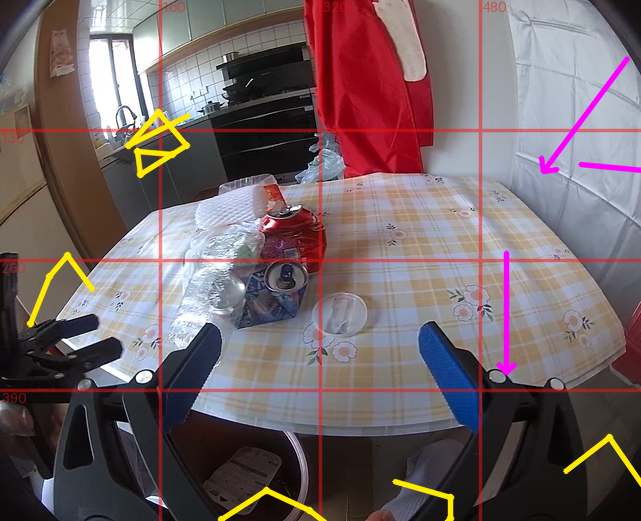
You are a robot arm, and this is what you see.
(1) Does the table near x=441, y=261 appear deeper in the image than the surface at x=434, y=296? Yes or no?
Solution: yes
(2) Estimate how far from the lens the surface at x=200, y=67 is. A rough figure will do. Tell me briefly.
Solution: Somewhere near 184 centimeters.
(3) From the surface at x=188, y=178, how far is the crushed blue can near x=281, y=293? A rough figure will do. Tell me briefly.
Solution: About 216 centimeters.
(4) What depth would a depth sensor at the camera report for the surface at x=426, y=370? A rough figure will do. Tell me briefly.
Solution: 22 centimeters or so.
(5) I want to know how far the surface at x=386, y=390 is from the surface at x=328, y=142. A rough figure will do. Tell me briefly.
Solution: Around 146 centimeters.
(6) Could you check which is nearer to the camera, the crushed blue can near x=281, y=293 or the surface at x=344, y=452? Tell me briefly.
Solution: Looks like the crushed blue can near x=281, y=293.
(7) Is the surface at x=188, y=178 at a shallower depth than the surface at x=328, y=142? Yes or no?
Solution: no
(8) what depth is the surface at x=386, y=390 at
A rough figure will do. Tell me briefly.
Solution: About 21 centimeters from the camera.
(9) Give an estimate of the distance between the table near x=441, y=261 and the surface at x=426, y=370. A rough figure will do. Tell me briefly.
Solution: ~18 centimeters
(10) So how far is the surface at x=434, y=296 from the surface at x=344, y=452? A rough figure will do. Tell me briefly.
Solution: approx 45 centimeters
